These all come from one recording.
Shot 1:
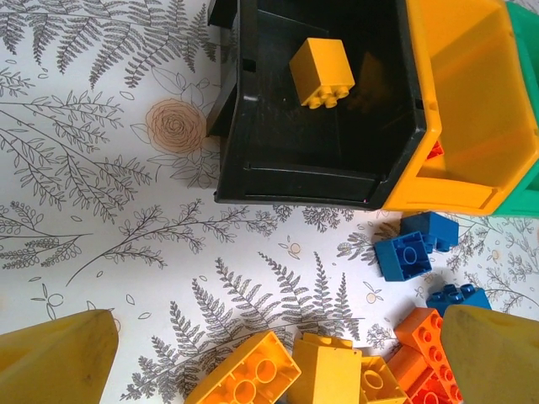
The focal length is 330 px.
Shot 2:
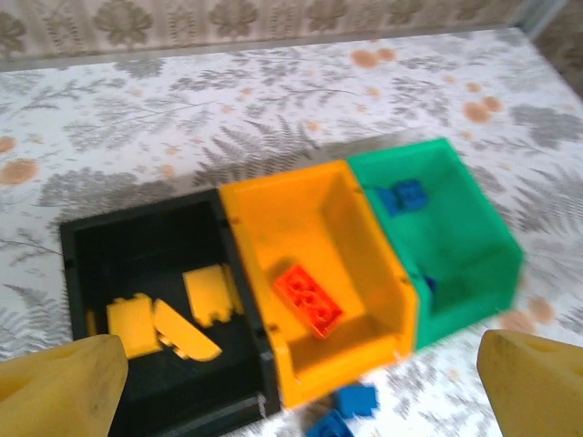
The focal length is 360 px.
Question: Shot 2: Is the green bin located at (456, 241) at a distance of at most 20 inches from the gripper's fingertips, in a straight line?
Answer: Yes

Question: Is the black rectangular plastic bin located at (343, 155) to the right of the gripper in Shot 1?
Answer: Yes

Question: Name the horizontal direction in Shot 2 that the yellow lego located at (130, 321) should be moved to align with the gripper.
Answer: Right

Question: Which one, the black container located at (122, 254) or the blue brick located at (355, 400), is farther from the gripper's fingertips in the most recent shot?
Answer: The black container

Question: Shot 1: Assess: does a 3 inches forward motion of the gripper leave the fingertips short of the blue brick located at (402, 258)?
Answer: Yes

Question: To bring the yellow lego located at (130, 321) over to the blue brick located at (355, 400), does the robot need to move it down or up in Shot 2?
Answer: Down

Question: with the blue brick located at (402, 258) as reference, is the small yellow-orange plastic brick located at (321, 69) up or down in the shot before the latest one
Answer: Up

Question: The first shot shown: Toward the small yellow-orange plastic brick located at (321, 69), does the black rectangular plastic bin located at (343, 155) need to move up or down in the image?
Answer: Up

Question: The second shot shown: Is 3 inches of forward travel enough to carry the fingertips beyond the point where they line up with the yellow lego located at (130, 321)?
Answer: No

